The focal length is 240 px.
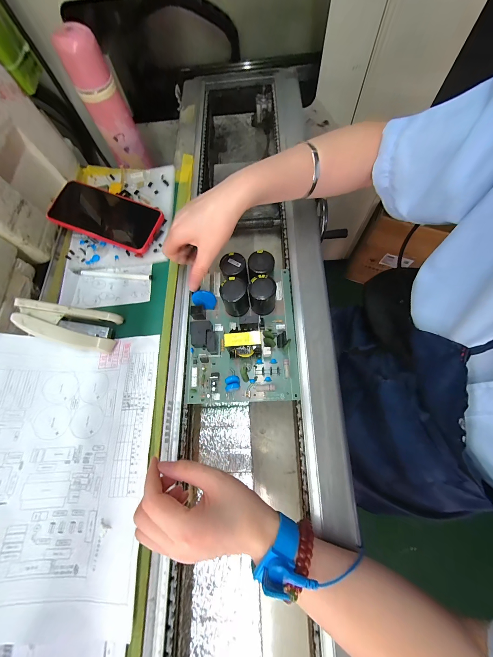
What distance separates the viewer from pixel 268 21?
72.4 cm

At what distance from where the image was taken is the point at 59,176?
1.543 feet

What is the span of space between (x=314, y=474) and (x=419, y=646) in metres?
0.13

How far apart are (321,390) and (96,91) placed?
57.2cm

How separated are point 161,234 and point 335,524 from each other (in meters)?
0.42

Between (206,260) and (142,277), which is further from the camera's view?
(142,277)

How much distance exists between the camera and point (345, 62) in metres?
0.55

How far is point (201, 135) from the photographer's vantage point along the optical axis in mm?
477

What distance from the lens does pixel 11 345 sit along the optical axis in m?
0.30

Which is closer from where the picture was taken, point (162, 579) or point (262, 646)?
point (162, 579)

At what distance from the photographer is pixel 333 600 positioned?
0.676 feet

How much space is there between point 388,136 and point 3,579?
1.963ft

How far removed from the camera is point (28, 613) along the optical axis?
0.23 metres

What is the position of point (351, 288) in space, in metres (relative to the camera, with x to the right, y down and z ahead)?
(0.489, -0.187, 1.143)

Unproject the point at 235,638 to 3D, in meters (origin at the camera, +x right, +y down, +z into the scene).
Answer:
(-0.014, 0.392, 0.309)

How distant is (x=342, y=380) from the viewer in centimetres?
40.8

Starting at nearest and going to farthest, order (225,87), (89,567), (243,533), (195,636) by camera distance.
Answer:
(243,533) → (89,567) → (195,636) → (225,87)

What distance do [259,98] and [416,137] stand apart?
1.399 ft

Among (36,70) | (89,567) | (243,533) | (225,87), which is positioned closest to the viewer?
(243,533)

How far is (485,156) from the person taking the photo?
0.19 m

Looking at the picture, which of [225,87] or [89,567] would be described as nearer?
[89,567]

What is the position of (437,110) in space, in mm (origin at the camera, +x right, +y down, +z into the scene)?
(180, -206, 230)

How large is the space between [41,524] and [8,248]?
0.39 m
